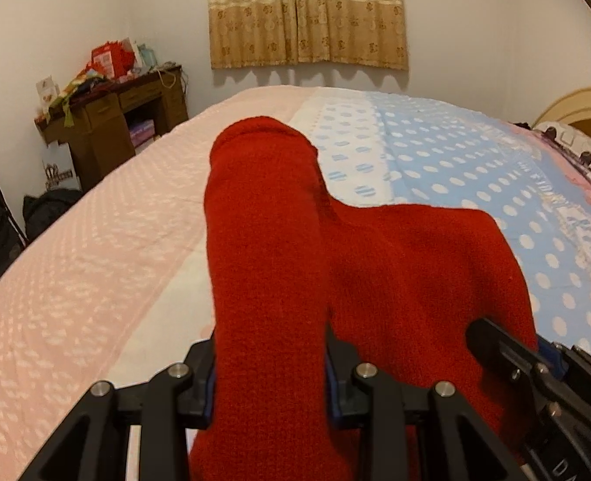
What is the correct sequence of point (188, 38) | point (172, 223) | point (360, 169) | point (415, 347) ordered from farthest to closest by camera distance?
point (188, 38), point (360, 169), point (172, 223), point (415, 347)

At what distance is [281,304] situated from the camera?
0.089 metres

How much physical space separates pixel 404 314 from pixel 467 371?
0.045 metres

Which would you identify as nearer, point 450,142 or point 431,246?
point 431,246

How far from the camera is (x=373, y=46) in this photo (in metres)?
1.525

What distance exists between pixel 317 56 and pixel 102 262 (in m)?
2.002

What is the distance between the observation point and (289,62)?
1.711 m

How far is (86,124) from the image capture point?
42.50 inches

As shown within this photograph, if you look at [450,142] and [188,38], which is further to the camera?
[188,38]

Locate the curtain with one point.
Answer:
(306, 12)

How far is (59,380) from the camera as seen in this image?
0.466 feet

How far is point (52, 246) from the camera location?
0.290 m

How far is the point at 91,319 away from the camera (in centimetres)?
20.0

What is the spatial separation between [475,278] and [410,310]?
0.137ft

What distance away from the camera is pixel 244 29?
5.138 feet

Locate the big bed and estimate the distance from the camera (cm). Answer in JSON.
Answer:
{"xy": [76, 269], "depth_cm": 25.0}

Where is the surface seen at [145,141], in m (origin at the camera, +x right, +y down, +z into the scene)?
(-1.096, -0.751, 1.664)

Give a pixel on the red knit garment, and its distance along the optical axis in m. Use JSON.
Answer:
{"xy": [411, 269], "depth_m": 0.132}

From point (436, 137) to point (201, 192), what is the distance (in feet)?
1.914

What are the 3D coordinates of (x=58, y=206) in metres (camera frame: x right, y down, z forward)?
(-1.394, -0.226, 1.118)
